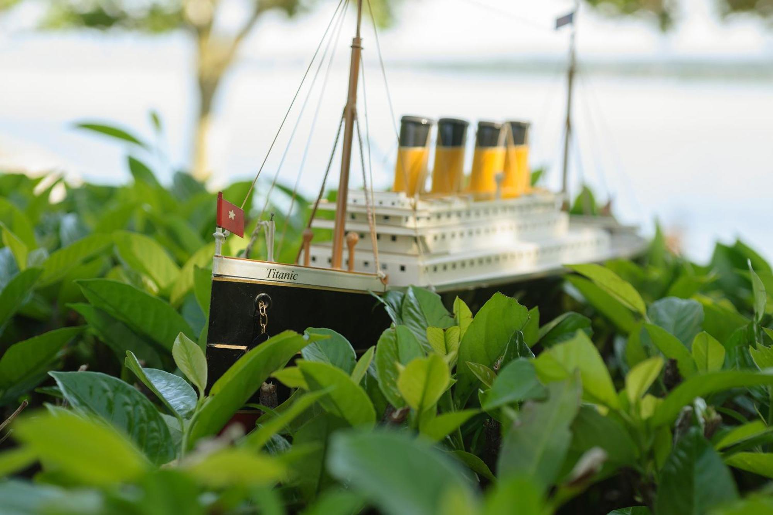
From this photo, how wide is the white ship superstructure?
Options: 114mm | 21mm | 65mm | 37mm
65mm

The ship funnel seen at (x=412, y=155) — real length?
Options: 239mm | 118mm | 484mm | 58mm
58mm

More than 40mm wide: is that true of the ship funnel seen at (x=412, y=155)?
Options: Yes | No
No

What's the camera's distance to the white ship superstructure?
Options: 820mm | 409mm | 1642mm
820mm

